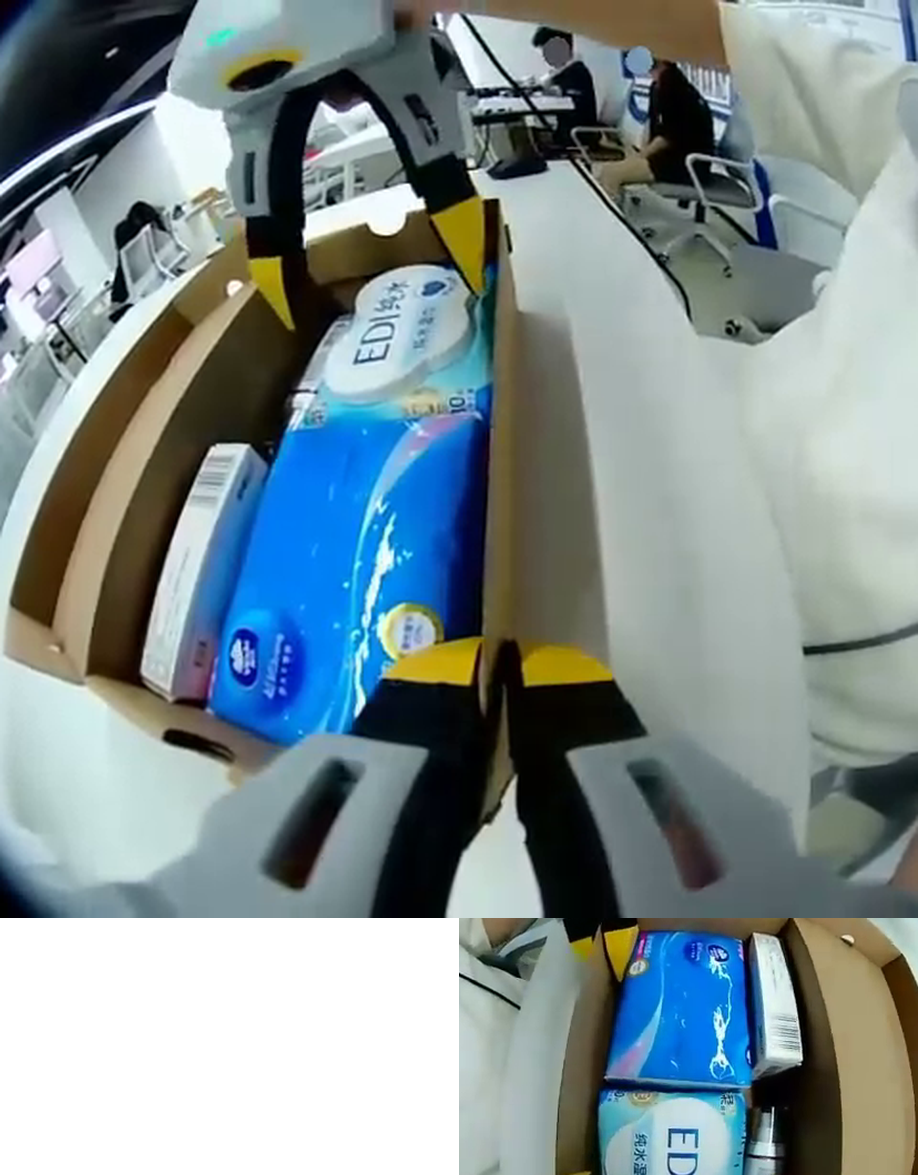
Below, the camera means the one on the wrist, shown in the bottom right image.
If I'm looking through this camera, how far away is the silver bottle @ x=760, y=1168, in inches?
6.2
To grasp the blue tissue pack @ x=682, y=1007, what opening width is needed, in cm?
9.7
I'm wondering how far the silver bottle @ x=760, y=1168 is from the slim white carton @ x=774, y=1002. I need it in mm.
123
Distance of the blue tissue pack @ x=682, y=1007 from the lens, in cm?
15.9
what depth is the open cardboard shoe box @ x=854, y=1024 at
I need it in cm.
12.7
